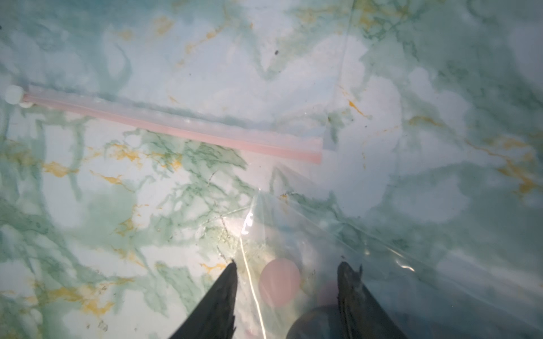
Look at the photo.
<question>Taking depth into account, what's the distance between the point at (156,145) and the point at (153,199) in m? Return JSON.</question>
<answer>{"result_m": 0.038}</answer>
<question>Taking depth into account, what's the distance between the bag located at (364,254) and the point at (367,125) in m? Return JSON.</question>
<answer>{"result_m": 0.076}</answer>
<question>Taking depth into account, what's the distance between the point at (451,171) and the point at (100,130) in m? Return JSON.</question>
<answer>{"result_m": 0.246}</answer>
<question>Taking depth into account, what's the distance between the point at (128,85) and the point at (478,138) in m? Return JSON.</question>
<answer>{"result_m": 0.236}</answer>
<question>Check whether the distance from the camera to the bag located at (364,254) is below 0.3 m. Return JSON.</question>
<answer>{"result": true}</answer>
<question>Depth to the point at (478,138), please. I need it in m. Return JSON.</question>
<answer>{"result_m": 0.109}</answer>
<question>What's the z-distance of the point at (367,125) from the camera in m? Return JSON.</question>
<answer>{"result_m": 0.118}</answer>
